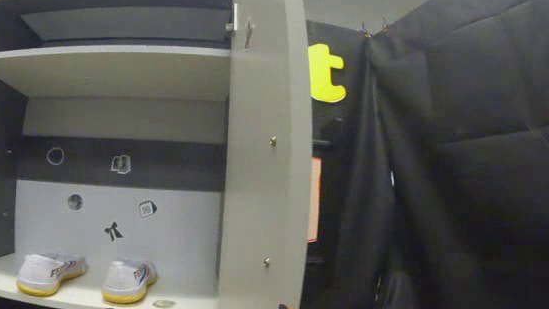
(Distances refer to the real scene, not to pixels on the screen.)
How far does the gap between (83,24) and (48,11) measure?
9.3 cm

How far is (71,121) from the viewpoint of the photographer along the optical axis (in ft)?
2.070

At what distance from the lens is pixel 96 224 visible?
61.6 cm

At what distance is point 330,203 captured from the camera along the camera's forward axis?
116.3 centimetres

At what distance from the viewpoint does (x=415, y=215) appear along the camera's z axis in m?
0.977

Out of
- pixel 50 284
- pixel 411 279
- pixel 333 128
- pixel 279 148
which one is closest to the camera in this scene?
pixel 279 148

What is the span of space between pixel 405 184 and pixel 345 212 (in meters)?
0.263

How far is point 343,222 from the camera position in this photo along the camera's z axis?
1.173m

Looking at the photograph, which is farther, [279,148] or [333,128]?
[333,128]

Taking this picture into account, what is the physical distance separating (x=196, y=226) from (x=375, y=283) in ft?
2.695

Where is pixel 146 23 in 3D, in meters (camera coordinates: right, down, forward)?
(-0.261, -0.335, 0.612)

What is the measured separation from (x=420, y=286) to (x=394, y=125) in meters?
0.639

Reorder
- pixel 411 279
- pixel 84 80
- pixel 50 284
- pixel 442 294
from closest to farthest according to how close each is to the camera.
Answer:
pixel 50 284
pixel 84 80
pixel 442 294
pixel 411 279

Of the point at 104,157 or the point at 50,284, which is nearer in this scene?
the point at 50,284

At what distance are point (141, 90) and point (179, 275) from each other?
46.9 cm

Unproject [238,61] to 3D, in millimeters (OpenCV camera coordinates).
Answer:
(-45, -147, 428)

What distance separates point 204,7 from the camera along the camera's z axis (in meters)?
0.578

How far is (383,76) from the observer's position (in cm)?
121.0

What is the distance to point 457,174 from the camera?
816 millimetres

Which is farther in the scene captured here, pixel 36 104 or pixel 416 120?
pixel 416 120

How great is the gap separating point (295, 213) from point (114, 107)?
62.9 centimetres

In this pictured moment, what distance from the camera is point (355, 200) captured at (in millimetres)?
1191

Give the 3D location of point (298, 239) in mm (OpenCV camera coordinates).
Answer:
(16, 58, 189)
